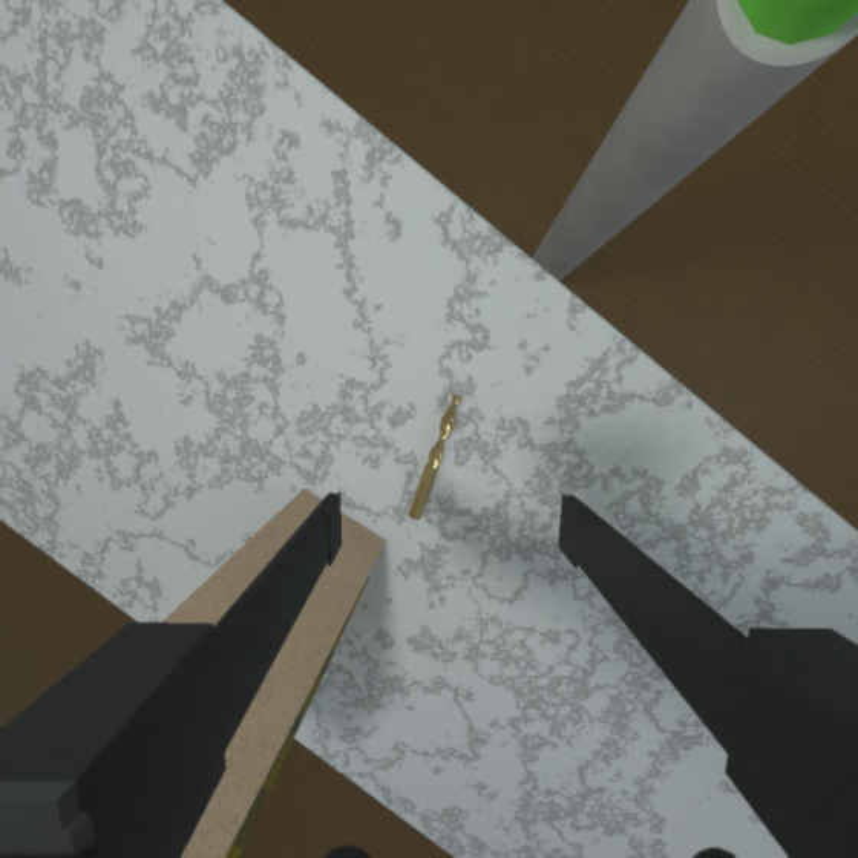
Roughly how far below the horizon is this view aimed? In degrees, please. 75
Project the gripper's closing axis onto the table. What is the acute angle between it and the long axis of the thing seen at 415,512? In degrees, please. 72
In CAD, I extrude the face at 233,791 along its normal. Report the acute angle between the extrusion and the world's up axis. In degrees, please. 80
